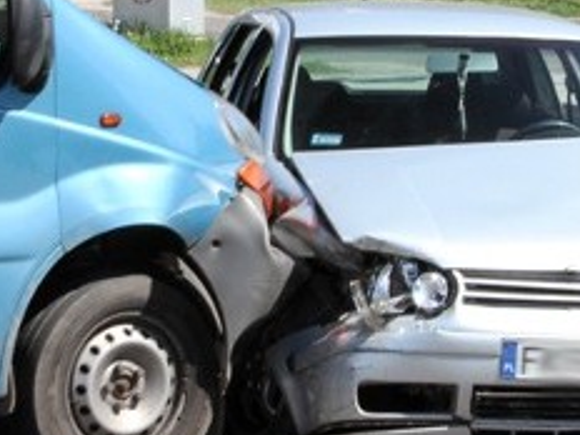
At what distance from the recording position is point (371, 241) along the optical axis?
21.5 feet

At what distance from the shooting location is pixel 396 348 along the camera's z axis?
6340 mm

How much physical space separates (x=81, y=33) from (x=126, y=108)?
10.4 inches

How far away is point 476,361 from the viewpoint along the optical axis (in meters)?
6.30

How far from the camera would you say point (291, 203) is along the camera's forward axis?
7.03 metres

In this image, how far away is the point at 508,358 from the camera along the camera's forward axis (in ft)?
20.7

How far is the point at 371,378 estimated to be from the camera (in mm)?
6376

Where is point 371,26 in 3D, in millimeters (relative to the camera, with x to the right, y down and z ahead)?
(319, -752, 8332)

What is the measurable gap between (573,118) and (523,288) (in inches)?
73.0

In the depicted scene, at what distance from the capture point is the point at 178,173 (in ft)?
21.2

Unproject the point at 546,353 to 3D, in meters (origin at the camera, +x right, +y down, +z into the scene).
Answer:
(0.76, 0.40, 6.30)

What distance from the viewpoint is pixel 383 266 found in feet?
21.4

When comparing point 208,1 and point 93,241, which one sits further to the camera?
point 208,1

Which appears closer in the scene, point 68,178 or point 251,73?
point 68,178

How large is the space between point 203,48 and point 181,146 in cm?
1539

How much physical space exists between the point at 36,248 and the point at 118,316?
397 mm

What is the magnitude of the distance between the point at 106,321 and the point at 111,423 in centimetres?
33

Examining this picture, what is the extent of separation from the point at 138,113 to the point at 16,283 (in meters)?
0.64

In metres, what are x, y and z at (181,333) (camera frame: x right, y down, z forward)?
(-0.34, 0.36, 6.59)

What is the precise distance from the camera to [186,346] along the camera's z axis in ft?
21.7

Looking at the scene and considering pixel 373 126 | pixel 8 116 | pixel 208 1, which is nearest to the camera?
pixel 8 116

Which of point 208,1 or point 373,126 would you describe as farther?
point 208,1

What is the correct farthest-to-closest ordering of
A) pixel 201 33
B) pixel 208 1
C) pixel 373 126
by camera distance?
pixel 208 1
pixel 201 33
pixel 373 126
